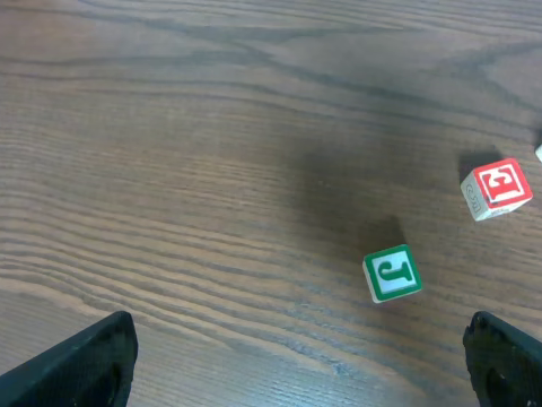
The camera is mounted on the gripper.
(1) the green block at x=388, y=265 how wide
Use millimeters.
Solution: Approximately 32 mm.
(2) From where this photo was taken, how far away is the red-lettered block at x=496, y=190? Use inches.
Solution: The red-lettered block at x=496, y=190 sits about 9.4 in away.
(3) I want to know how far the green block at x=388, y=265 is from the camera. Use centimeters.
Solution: That's 23.5 cm.
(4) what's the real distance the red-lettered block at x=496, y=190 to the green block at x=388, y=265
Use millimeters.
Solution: Around 87 mm, point to point.
